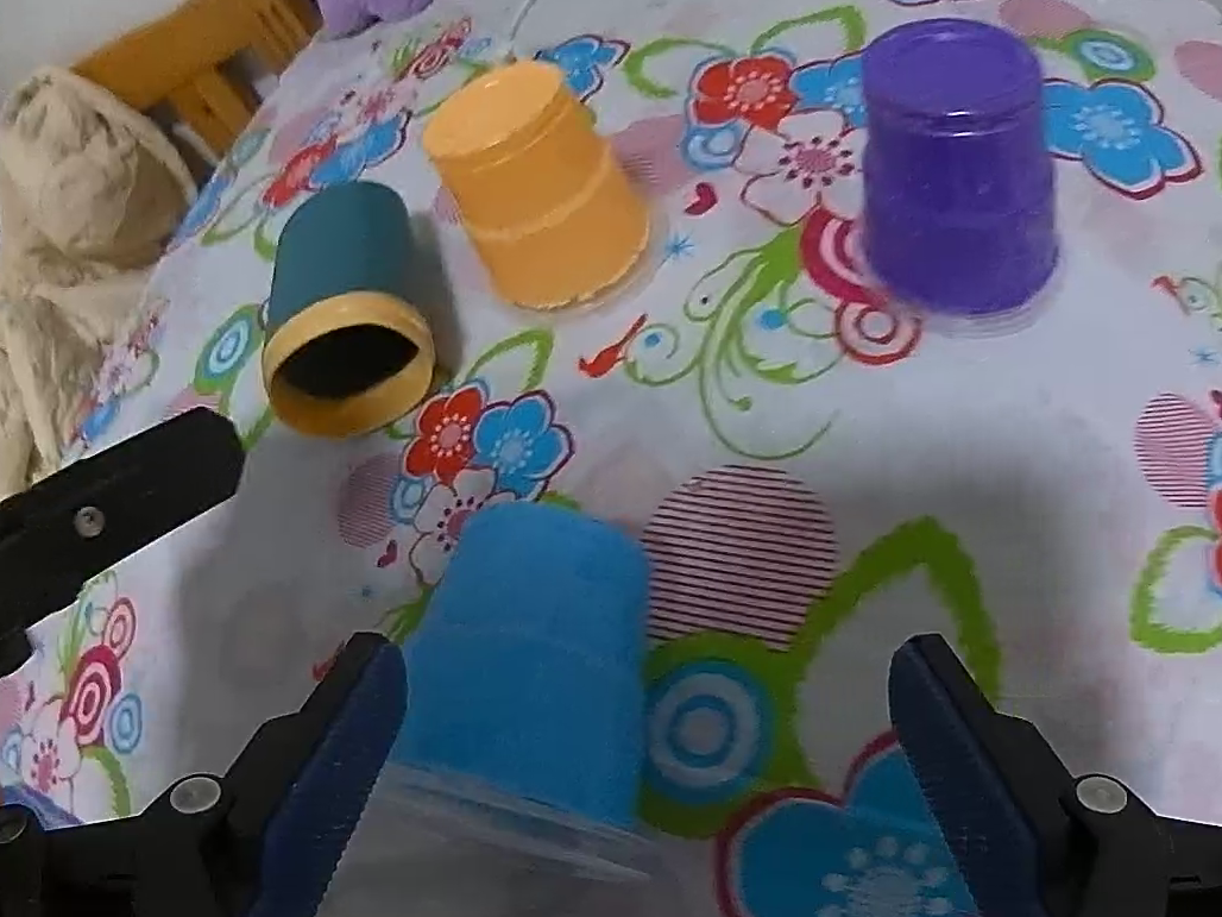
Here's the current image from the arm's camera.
### Ignoring the half of the frame that the purple cup at (x=958, y=170) is missing from, which half remains to look at, right or left?
Right

### To centre the purple cup at (x=958, y=170), which direction would be counterproductive to pan, right or left?
Left

